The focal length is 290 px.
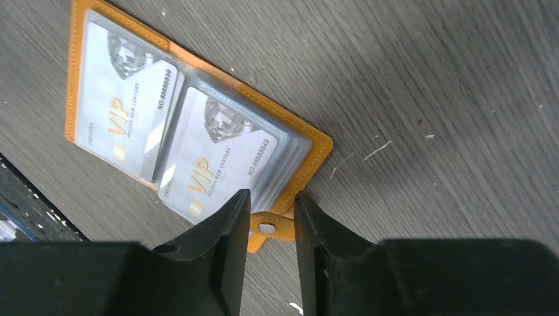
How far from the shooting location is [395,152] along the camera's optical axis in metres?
0.14

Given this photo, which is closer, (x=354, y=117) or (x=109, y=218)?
(x=354, y=117)

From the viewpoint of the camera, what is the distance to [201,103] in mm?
145

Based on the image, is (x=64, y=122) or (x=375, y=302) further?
(x=64, y=122)

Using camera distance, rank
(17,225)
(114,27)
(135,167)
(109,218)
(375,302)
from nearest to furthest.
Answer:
(375,302) < (114,27) < (135,167) < (109,218) < (17,225)

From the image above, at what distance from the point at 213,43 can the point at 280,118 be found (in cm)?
5.1

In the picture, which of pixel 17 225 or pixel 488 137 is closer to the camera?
pixel 488 137

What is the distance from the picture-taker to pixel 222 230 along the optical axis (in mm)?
90

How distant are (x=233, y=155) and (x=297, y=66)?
5.6cm

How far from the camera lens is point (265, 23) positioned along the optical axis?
132 mm

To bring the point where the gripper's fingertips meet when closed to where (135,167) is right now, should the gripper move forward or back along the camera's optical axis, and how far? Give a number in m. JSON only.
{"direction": "forward", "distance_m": 0.038}

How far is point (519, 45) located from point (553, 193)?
71 millimetres

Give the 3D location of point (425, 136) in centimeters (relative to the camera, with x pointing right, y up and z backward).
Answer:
(7.1, 1.2, -13.4)

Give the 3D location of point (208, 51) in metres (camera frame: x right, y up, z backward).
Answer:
(-0.035, 0.057, -0.146)

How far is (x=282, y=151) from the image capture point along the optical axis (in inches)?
5.61

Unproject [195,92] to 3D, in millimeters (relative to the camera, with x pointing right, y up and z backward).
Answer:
(-41, 35, -143)

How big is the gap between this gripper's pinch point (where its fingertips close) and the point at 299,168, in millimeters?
22

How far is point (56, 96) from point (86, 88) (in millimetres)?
45

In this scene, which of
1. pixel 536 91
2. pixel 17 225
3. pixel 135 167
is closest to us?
pixel 536 91

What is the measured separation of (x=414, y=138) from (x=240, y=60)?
3.70 inches

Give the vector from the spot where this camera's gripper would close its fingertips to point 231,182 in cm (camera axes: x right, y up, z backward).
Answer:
(-2.2, 0.6, -1.2)

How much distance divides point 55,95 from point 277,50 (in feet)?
0.53

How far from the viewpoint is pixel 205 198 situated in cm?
17.3

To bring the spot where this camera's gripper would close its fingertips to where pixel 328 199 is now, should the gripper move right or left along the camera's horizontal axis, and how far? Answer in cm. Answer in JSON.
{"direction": "right", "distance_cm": 3.4}

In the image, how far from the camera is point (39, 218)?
0.27 metres

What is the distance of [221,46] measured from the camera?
0.470ft

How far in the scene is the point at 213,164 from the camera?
0.16 meters
